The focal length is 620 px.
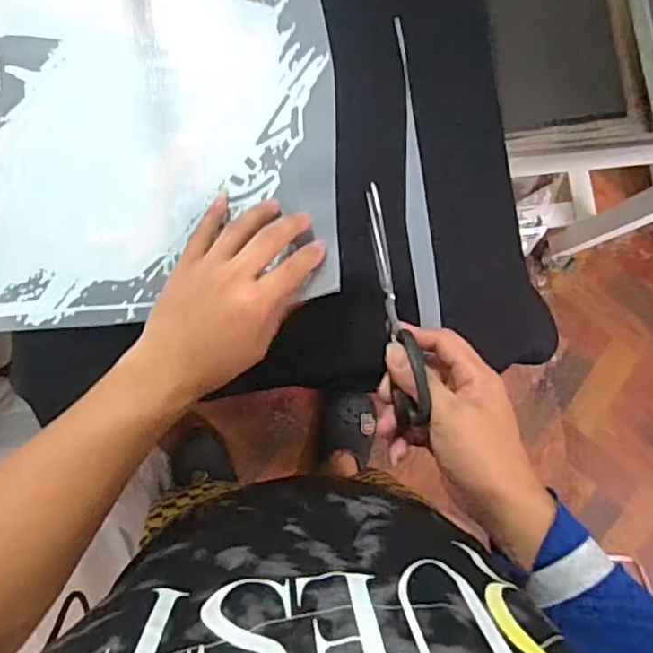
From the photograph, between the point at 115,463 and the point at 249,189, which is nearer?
the point at 115,463

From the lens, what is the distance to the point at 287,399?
150.8cm

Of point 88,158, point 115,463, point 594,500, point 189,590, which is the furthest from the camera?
point 594,500

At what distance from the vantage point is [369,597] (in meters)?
0.326

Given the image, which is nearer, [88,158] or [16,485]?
[16,485]

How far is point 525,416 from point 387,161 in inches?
43.90

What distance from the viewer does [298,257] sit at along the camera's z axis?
1.500 ft

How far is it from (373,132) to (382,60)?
6.3 centimetres

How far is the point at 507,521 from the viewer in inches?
16.05

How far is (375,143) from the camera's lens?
50.9 cm

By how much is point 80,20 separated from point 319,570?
18.30 inches

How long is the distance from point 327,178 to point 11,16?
303 millimetres

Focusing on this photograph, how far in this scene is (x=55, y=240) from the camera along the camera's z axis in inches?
18.54

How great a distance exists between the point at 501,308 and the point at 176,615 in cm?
33.8

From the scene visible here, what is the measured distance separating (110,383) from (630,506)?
55.95 inches

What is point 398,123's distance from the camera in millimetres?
512

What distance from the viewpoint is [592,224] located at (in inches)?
50.95

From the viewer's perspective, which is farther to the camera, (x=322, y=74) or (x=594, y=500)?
(x=594, y=500)

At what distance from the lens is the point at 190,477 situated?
4.270ft

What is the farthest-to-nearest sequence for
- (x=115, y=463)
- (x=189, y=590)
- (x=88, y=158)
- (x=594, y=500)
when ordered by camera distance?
(x=594, y=500), (x=88, y=158), (x=115, y=463), (x=189, y=590)

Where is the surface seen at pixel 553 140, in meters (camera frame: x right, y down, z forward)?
(0.226, -0.190, 0.647)

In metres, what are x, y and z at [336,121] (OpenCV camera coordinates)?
(0.007, -0.170, 0.506)

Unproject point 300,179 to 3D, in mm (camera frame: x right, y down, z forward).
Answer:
(-22, -121, 499)
